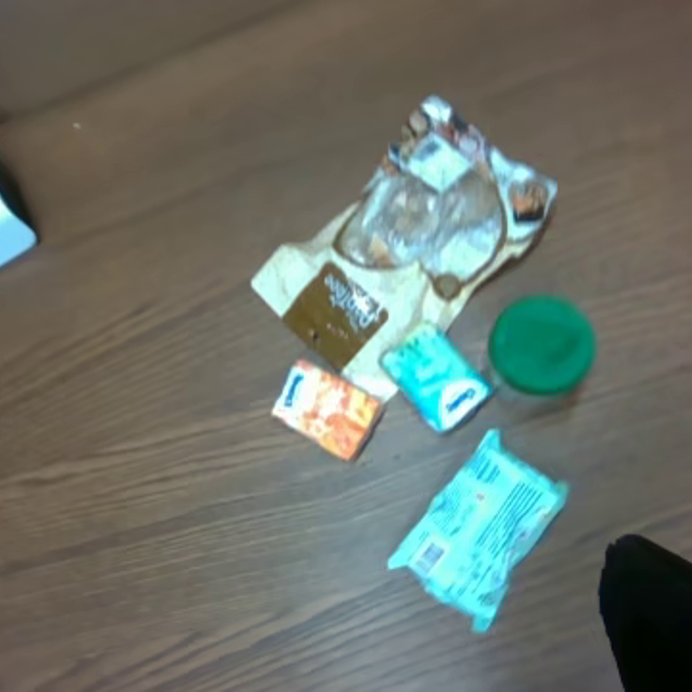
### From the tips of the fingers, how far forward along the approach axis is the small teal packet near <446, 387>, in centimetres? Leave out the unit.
33.7

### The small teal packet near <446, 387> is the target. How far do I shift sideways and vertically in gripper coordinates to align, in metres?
0.102 to the right and 0.151 down

